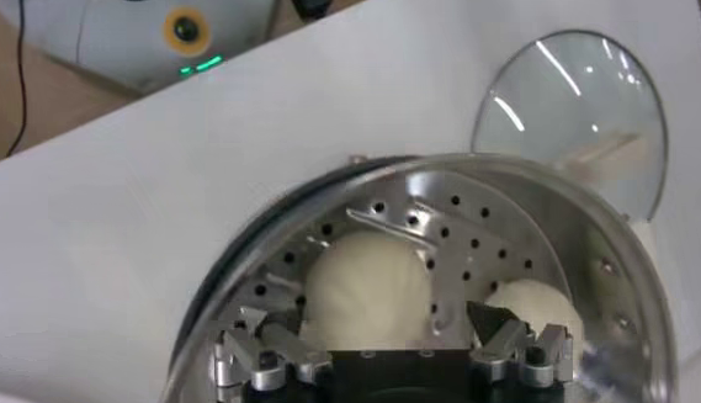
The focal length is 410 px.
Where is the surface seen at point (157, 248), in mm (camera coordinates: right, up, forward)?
(-170, -41, 361)

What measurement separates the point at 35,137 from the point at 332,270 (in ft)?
3.51

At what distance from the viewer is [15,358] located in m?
0.34

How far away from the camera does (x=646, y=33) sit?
1.628 feet

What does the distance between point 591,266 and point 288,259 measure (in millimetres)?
203

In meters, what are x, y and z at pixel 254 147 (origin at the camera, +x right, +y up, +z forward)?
(-0.088, 0.049, 0.381)

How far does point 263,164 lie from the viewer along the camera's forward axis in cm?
38.3

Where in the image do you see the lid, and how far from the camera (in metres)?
[575,115], 0.472 metres

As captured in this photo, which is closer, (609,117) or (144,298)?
(144,298)

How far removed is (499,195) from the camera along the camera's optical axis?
0.909 feet

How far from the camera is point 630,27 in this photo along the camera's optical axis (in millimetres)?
489

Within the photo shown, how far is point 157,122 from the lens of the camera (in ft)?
1.18

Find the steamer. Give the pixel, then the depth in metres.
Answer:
(489, 226), 0.277 metres

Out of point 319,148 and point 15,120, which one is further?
point 15,120

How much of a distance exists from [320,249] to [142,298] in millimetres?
208

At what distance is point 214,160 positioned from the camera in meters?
0.37

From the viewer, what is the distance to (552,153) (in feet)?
1.52

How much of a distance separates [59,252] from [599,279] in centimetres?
41.7

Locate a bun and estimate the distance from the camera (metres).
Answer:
(368, 284), 0.223 metres

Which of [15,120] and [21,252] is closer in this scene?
[21,252]
